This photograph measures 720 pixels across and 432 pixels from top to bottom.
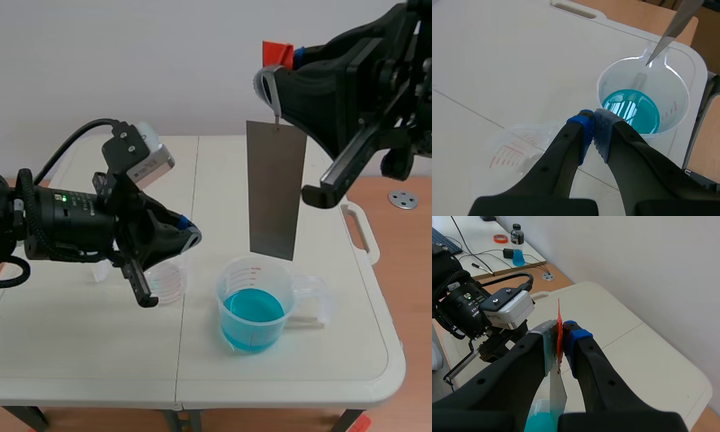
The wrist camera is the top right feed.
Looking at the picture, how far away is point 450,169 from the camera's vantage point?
24.8 cm

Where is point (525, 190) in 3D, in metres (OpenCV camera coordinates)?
(-0.017, 0.027, 0.059)

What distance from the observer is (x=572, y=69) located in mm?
303

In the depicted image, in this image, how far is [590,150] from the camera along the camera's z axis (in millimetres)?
247

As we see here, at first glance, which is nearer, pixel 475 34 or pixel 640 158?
pixel 640 158

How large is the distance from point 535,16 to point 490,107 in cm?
21.0

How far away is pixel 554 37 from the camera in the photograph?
333 mm

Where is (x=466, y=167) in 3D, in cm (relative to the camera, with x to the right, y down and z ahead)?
(-15.7, 7.9, 24.7)

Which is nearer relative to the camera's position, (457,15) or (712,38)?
(457,15)

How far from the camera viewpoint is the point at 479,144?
26.0cm

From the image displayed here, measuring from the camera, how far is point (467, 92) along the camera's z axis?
29.5cm

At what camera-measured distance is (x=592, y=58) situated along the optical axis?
310 millimetres

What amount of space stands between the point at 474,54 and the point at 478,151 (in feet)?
0.610

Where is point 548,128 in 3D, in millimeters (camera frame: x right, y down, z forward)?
(-43, 25, 264)

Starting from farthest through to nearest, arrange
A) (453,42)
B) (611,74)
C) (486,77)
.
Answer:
1. (453,42)
2. (486,77)
3. (611,74)

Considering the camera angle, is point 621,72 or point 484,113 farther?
point 484,113

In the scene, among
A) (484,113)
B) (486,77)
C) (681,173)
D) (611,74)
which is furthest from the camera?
(486,77)

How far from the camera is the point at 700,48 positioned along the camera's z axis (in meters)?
0.842

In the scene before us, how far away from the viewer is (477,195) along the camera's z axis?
0.232 meters

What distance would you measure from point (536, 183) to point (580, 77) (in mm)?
248

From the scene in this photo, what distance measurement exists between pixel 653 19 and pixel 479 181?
2.333 feet

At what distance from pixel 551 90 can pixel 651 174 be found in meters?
0.240

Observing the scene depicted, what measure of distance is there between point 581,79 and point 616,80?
79mm
